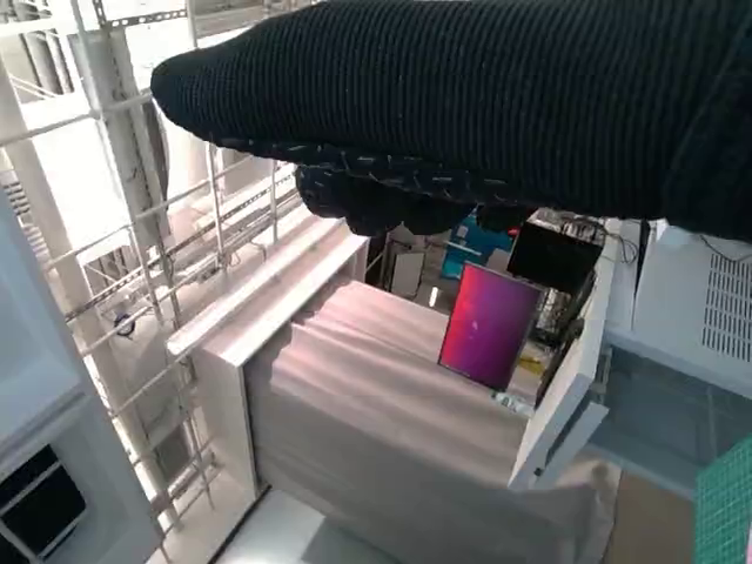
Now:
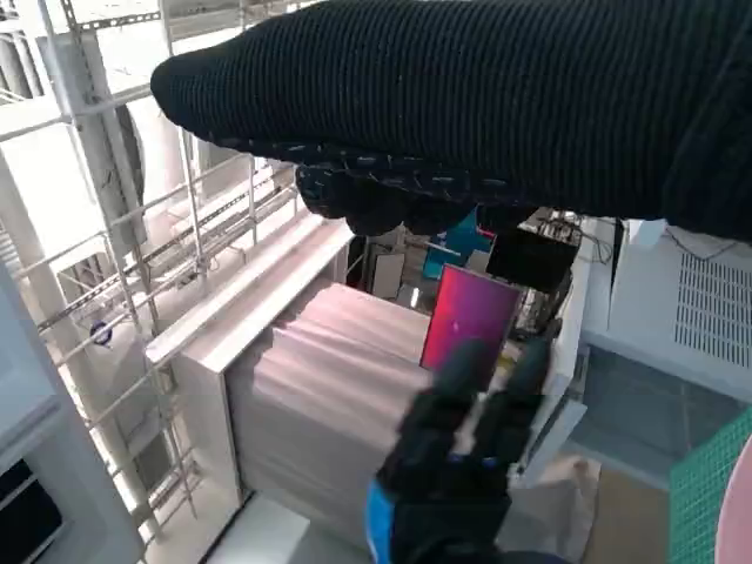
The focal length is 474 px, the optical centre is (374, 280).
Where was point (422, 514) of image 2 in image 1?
moved
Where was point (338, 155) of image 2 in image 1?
on the gripper
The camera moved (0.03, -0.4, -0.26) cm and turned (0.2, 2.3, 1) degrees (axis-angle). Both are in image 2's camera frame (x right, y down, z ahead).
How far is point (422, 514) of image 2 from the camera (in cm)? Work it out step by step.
Same point in image 1: it moved, so can't triangulate
Estimated depth ≈ 20.8 cm
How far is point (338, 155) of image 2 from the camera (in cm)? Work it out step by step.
Same point in image 1: it moves with the camera, so can't triangulate
Estimated depth ≈ 7.8 cm
